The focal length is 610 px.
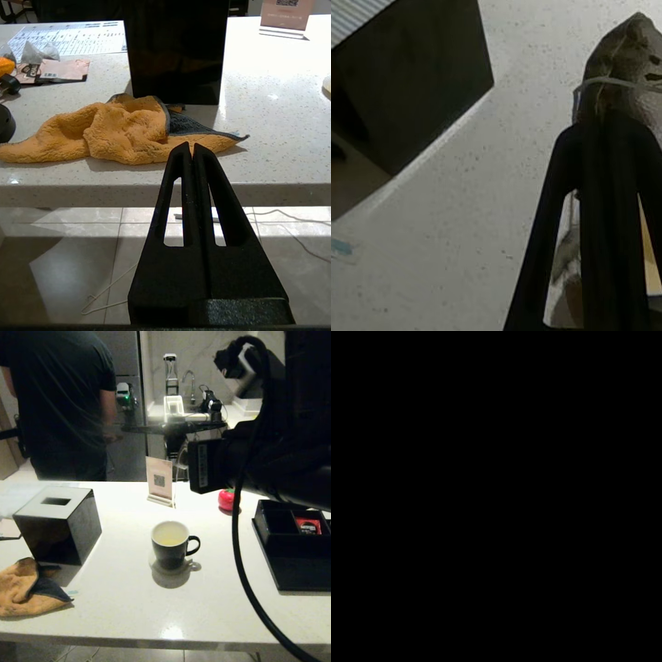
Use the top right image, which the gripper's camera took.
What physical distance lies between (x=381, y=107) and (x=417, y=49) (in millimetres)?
52

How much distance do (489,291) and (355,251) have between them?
117 mm

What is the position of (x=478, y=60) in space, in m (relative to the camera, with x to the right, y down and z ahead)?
(-0.016, -0.092, 0.541)

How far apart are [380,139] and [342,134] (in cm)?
7.7

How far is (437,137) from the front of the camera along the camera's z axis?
0.554 meters

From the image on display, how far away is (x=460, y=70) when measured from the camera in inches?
20.84

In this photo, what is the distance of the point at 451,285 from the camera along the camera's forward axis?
18.86 inches

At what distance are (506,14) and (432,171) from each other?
0.196m

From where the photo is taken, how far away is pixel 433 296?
1.563 feet

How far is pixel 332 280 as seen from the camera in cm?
49.8

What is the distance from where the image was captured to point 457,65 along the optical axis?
1.712 feet

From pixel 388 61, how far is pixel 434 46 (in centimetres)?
4.5

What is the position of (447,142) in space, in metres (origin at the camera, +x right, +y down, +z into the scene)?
(-0.044, -0.021, 0.553)

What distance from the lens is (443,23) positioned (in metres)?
0.483

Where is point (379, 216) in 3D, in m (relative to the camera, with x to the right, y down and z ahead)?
(-0.098, 0.042, 0.523)

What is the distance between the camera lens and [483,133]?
55.2cm

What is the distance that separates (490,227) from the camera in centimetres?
50.1
